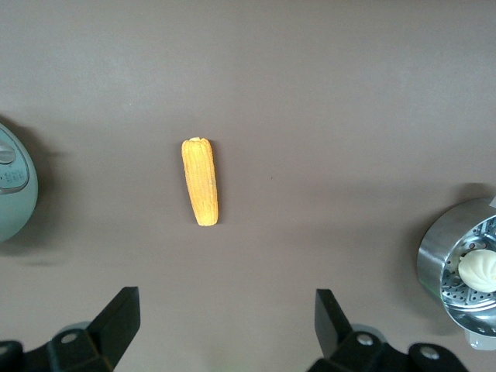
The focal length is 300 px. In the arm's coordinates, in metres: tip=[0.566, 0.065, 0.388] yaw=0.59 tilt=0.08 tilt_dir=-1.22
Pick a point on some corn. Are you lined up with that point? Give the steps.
Corn: pixel (195, 149)
Going straight down, the gripper lands at: (245, 180)
Offset right in the image ≈ -0.080 m
Offset up in the image ≈ 0.058 m
Image right, in the arm's axes = (cos(yaw), sin(yaw)) = (cos(0.59), sin(0.59)) = (0.831, 0.556)
Image up, in the arm's axes = (-sin(yaw), cos(yaw)) = (-0.556, 0.831)
Move = offset right · image right + offset up · image up = -0.080 · (0.831, 0.556) + 0.058 · (-0.556, 0.831) = (-0.099, 0.004) m
Goal = tip + move = (0.566, 0.065) + (-0.099, 0.004) = (0.467, 0.069) m
Length of the move = √((-0.099)² + 0.004²) = 0.099 m
Lined up (within 0.02 m)? 0.099 ≥ 0.02, so no
